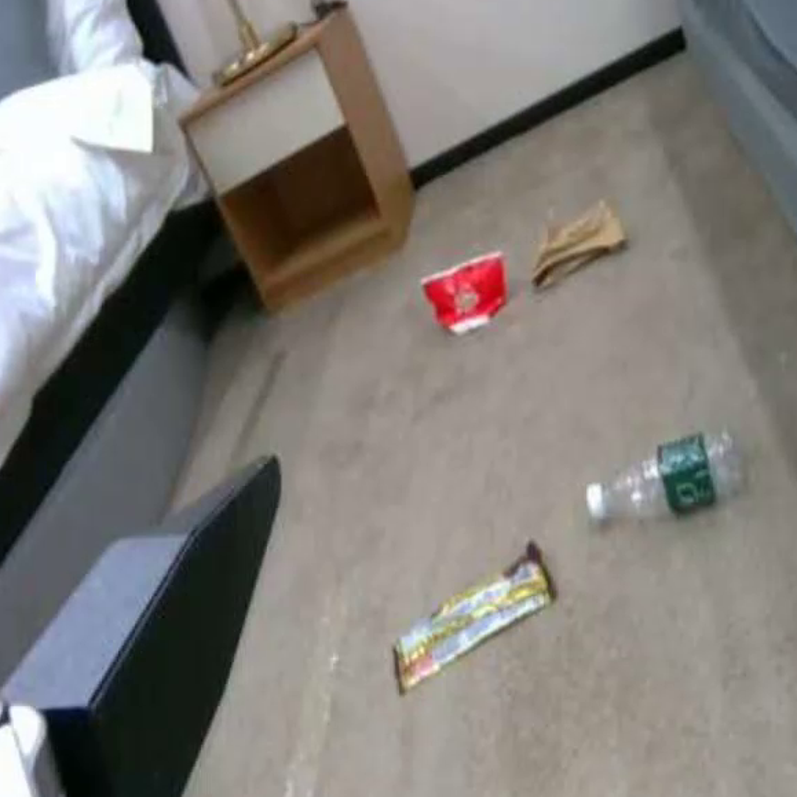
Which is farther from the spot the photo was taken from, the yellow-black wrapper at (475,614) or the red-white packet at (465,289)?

the red-white packet

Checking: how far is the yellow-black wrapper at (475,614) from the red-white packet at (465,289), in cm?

59.4 centimetres

